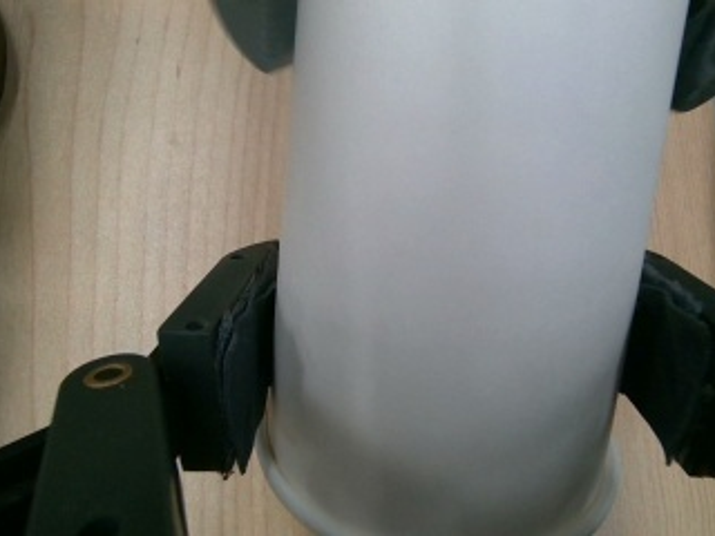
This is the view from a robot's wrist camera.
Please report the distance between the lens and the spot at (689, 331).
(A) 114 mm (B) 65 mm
B
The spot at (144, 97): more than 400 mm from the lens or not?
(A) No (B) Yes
A
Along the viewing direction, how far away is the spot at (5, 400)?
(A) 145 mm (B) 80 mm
A
